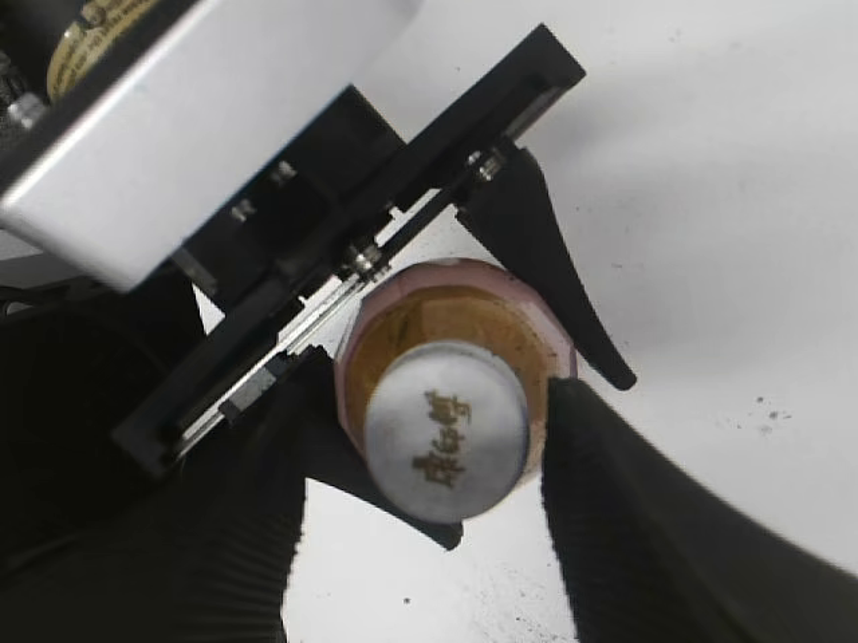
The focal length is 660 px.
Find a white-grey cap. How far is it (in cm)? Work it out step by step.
Location: (448, 436)
Edges: (447, 342), (447, 523)
Size in the image = 523 - 342 = 181 px
Actual size ≈ 3.1 cm
Distance from the camera = focal length * actual size / size in the image = 660 * 3.1 / 181 = 11.3 cm
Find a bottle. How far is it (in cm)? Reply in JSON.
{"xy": [451, 351], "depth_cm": 11.7}
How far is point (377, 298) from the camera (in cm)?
16.4
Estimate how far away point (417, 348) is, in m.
0.119
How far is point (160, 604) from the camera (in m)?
0.060
